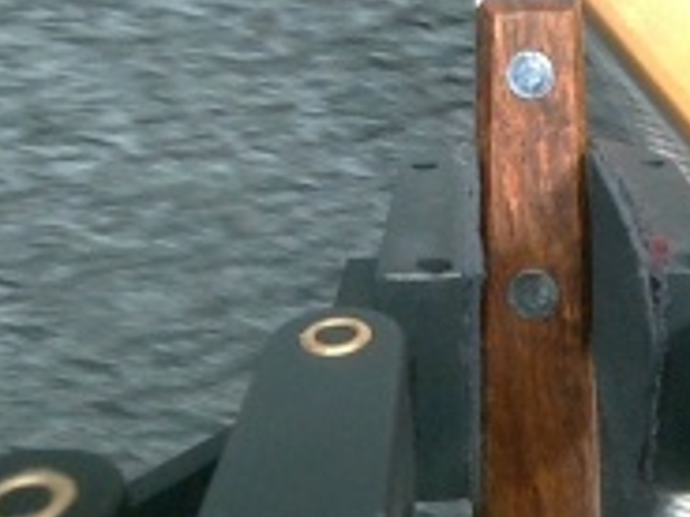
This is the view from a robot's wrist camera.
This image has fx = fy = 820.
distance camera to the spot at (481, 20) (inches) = 4.5
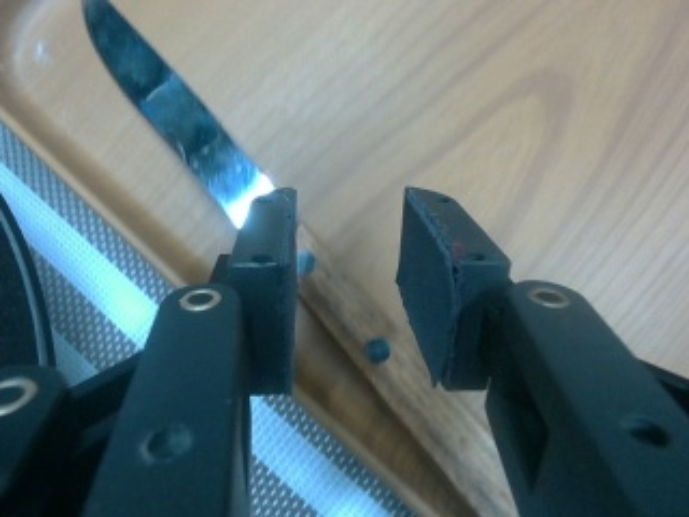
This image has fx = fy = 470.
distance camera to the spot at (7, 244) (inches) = 5.1
